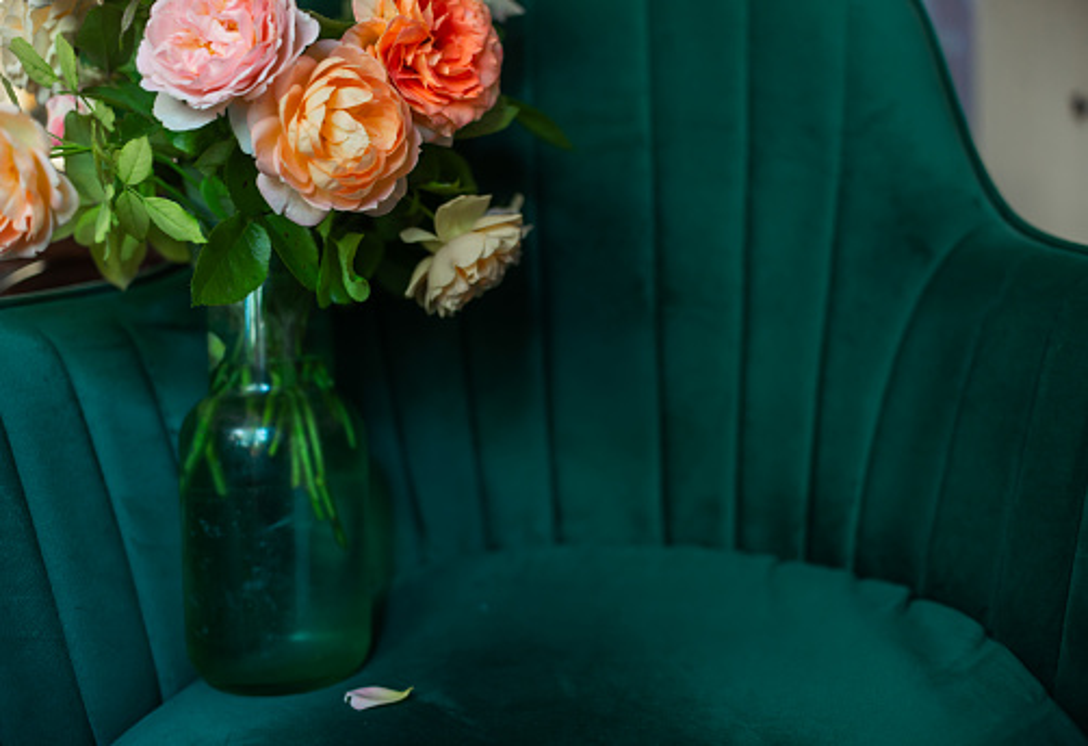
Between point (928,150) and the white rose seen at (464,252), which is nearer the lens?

white rose seen at (464,252)

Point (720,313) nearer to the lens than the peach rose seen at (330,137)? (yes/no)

No.

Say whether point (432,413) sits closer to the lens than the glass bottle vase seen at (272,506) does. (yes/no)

No.

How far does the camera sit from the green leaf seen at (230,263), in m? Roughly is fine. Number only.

0.72

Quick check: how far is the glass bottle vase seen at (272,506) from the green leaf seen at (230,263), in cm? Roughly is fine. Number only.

14

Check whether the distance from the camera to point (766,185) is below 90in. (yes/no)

Yes.

